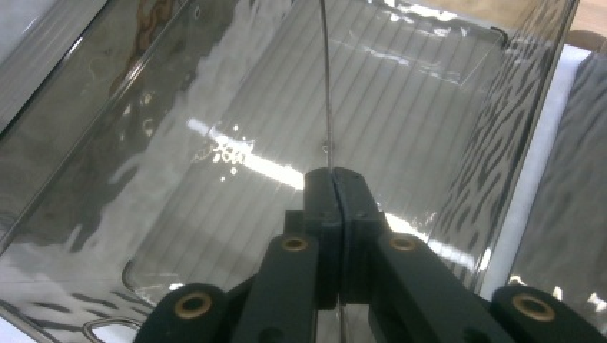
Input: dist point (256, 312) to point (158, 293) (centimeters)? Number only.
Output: 16
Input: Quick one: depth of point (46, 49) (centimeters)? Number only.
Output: 24
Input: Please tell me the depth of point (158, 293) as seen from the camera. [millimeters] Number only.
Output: 177
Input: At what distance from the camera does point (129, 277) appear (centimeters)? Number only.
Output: 18
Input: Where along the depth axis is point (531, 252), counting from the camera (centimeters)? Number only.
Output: 15
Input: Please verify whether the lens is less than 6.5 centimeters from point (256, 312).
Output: Yes.
